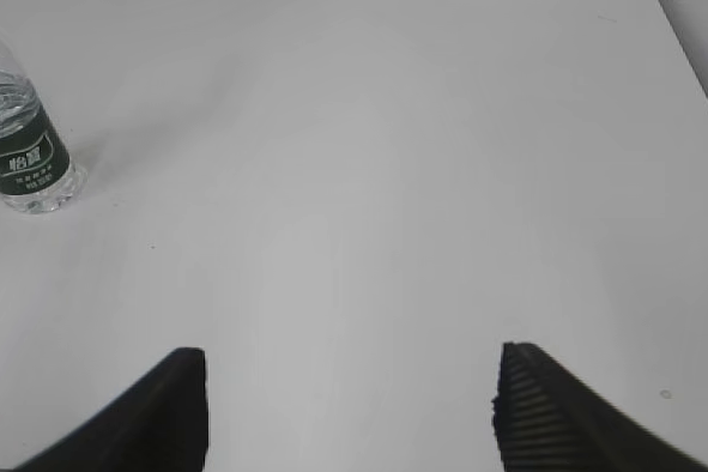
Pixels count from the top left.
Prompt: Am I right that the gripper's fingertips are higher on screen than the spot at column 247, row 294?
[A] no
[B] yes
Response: A

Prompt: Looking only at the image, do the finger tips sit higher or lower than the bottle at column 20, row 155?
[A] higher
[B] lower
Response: B

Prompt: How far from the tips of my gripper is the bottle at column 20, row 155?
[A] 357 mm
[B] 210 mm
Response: A

